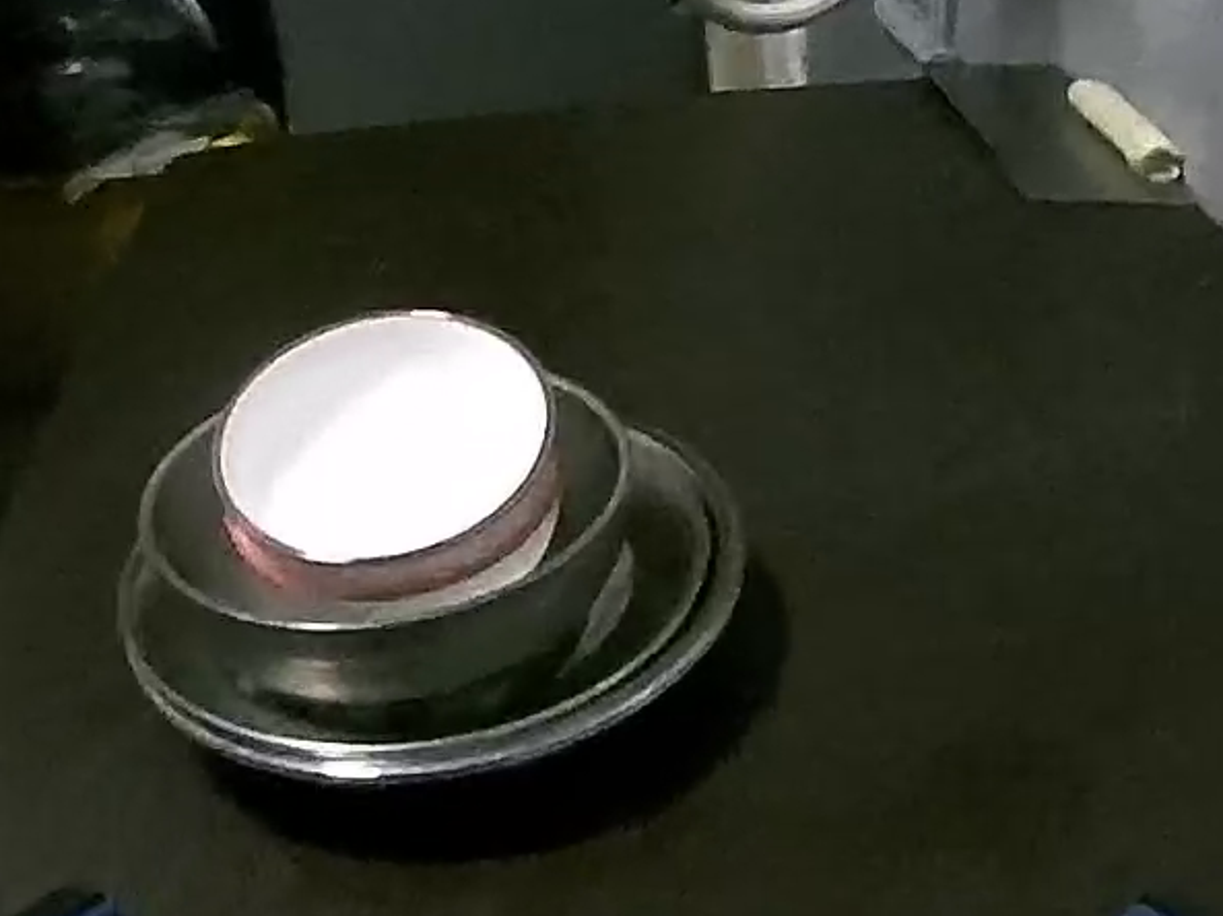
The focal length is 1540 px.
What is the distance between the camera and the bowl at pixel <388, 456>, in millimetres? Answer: 379
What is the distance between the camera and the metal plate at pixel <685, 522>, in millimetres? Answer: 413
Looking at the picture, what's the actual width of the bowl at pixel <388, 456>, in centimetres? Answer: 8.7
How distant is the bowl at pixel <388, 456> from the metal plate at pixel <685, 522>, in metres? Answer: 0.084
